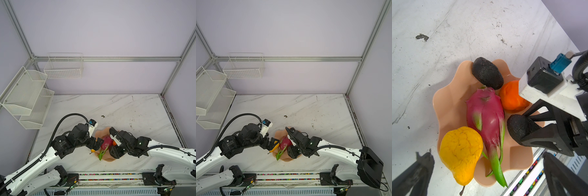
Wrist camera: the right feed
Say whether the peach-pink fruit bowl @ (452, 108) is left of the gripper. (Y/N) Y
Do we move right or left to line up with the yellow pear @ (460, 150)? left
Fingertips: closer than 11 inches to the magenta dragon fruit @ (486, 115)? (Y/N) Y
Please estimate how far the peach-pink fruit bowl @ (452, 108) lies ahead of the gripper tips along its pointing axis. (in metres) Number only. 0.153
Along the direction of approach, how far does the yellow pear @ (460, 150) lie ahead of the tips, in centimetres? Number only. 4.8
